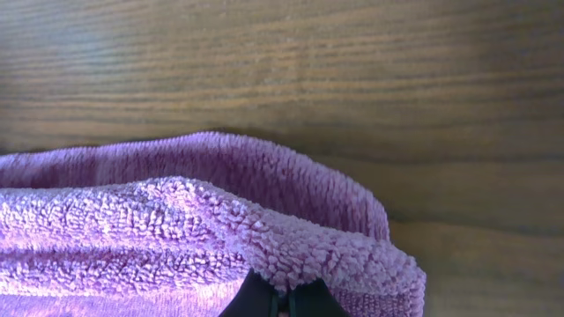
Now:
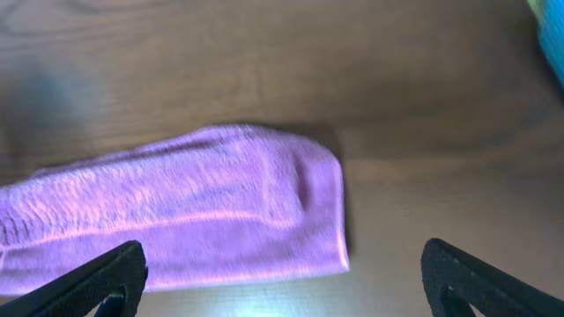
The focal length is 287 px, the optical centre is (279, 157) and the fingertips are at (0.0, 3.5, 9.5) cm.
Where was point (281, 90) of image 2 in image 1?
[335, 82]
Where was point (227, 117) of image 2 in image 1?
[243, 115]
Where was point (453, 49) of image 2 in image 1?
out of view
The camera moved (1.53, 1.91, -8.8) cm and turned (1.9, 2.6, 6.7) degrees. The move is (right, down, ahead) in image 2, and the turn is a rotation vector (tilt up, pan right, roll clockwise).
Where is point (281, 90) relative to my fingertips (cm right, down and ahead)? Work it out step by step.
Same point in image 1: (335, 82)
Lens distortion: small
Corrected for the turn = (335, 82) rotated by (-1.9, -2.6, -6.7) degrees = (313, 87)
Disparity in x = 313 - 281 = 32 px
Pixels from centre = 313 - 279 = 34 px
Depth = (focal length · move right - pixels from centre · move ahead) / disparity = (287 · 1.53 - 34 · (-8.8)) / 32 = (439.11 - (-299.2)) / 32 = 738.31 / 32 = 23.1 cm
Right of the camera = (x - centre x) · depth / focal length = (281 - 279) · 23.1 / 287 = 0.2 cm
Down from the camera = (y - centre y) · depth / focal length = (90 - 157) · 23.1 / 287 = -5.4 cm
Offset = (right, down, depth) - fingertips = (0.2, -5.4, 23.1) - (0.0, 3.5, 9.5) = (0.2, -8.9, 13.6) cm
Is that point where the fingertips would close? no
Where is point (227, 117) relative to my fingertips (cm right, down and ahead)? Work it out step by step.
Same point in image 1: (243, 115)
Lens distortion: small
Corrected for the turn = (243, 115) rotated by (-1.9, -2.6, -6.7) degrees = (226, 130)
Disparity in y = 130 - 117 = 13 px
Pixels from centre = 130 - 157 = -27 px
Depth = (focal length · move down - pixels from centre · move ahead) / disparity = (287 · 1.91 - (-27) · (-8.8)) / 13 = (548.17 - 237.6) / 13 = 310.57 / 13 = 23.9 cm
Right of the camera = (x - centre x) · depth / focal length = (227 - 279) · 23.9 / 287 = -4.3 cm
Down from the camera = (y - centre y) · depth / focal length = (117 - 157) · 23.9 / 287 = -3.3 cm
Offset = (right, down, depth) - fingertips = (-4.3, -3.3, 23.9) - (0.0, 3.5, 9.5) = (-4.3, -6.8, 14.4) cm
Is that point where the fingertips would close? no
